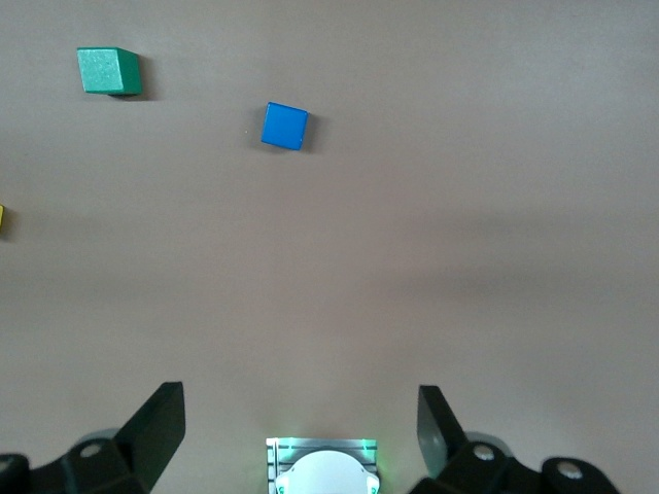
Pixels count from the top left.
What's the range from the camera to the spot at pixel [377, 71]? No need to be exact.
52 centimeters.

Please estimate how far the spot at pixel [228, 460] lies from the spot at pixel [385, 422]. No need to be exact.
29 centimeters.

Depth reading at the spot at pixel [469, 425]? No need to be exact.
69 centimeters.

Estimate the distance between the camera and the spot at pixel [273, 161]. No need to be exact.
55 centimeters.

